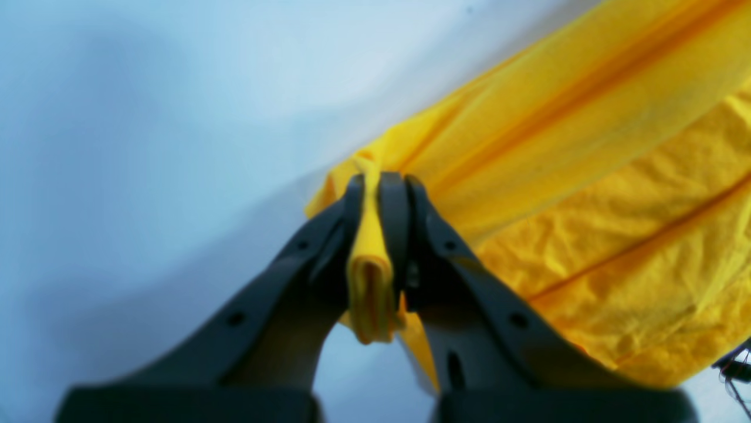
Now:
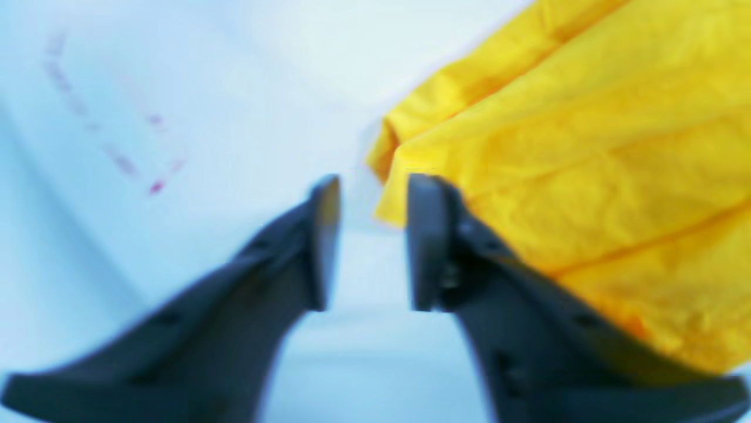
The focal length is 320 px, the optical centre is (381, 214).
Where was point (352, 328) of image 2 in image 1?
hidden
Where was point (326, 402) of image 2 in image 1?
out of view
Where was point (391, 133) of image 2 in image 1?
moved
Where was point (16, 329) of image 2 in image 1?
out of view
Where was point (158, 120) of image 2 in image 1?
out of view
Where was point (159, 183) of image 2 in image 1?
out of view
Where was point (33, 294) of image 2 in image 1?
out of view
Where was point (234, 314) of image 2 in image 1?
on the gripper
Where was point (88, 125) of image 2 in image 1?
out of view
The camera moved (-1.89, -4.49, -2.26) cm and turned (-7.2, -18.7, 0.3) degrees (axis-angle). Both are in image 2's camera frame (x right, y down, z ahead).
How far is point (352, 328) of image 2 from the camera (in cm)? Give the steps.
Match in image 1: hidden, so can't triangulate
Depth by eye ≈ 27.9 cm
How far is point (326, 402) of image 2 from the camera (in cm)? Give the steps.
Match in image 1: out of view, so can't triangulate
Depth by eye ≈ 34.6 cm
